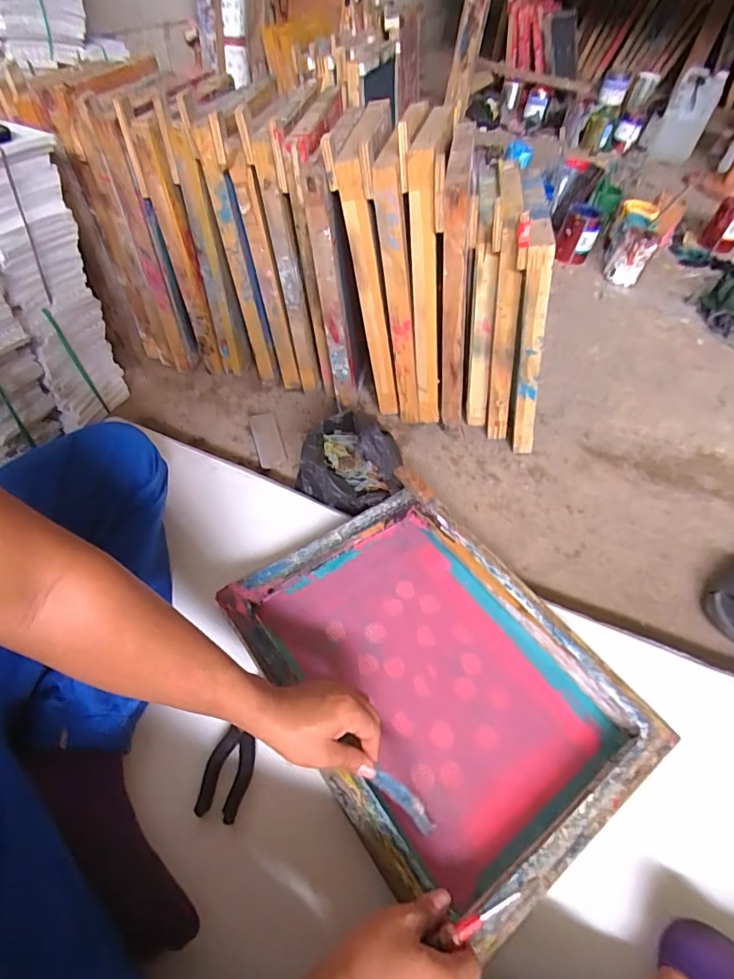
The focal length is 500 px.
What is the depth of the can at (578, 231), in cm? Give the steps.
Endpoints: (589, 206), (565, 264)
Actual size: about 18.5 cm
Size in pixels = sqrt((589 - 565)^2 + (264 - 206)^2) = 63 px
Depth = focal length * actual size / size in pixels = 500 * 18.5 / 63 = 146.8 cm
